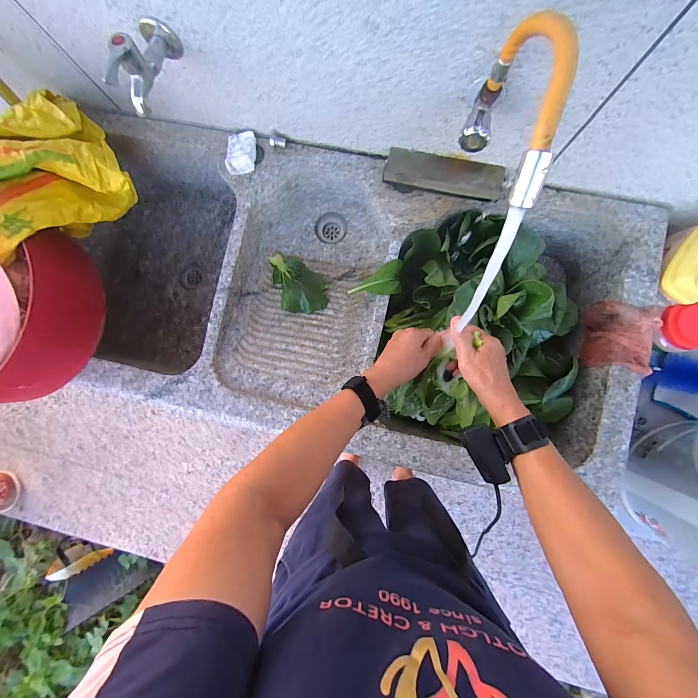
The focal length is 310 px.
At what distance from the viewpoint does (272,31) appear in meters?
0.397

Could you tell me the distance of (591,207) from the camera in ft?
1.760

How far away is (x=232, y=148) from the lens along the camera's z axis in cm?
58.2

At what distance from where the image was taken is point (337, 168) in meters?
0.580

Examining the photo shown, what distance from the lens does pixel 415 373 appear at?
43.8cm

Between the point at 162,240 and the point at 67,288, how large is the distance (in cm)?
32.5

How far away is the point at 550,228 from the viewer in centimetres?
60.5

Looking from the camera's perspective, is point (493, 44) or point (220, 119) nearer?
point (493, 44)

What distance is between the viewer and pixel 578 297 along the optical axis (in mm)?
647

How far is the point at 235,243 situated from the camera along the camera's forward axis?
57.7 centimetres

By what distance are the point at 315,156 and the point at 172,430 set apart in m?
1.217

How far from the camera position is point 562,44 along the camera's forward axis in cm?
24.9

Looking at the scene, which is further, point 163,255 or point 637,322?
point 163,255

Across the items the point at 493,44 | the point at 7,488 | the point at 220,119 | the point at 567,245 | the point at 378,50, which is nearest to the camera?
the point at 493,44

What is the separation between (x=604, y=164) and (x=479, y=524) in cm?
123.1

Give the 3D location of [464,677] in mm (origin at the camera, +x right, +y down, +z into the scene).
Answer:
(71, 203, 192)

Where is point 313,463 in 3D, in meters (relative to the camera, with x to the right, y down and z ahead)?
(-0.038, 0.122, 0.330)

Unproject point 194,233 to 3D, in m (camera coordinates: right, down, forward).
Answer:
(-0.396, -0.297, 0.795)

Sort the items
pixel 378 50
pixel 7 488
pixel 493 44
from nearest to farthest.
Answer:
pixel 493 44, pixel 378 50, pixel 7 488

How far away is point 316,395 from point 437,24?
1.719 ft

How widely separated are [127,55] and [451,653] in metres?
0.694

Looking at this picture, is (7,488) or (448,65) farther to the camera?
(7,488)

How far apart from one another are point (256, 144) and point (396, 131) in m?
0.264
